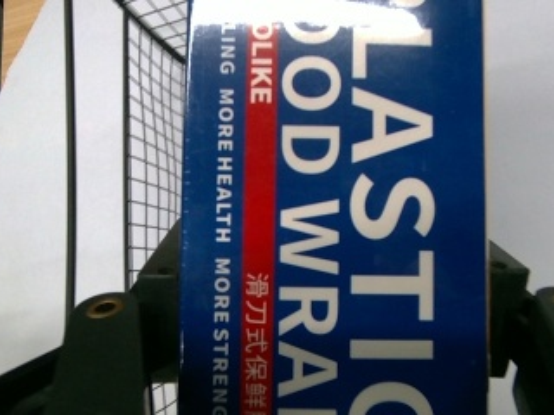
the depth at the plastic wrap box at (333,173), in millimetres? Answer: Around 62 mm.
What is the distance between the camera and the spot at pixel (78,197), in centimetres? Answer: The camera is 31.8 cm from the spot at pixel (78,197).
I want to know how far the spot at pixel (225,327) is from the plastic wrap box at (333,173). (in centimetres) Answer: Roughly 3.1 cm.
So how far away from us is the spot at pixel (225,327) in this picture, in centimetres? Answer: Close to 6.2 cm.
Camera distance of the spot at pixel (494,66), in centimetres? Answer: The depth is 23.2 cm.
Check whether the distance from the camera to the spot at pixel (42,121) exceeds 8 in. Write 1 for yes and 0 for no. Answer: 1
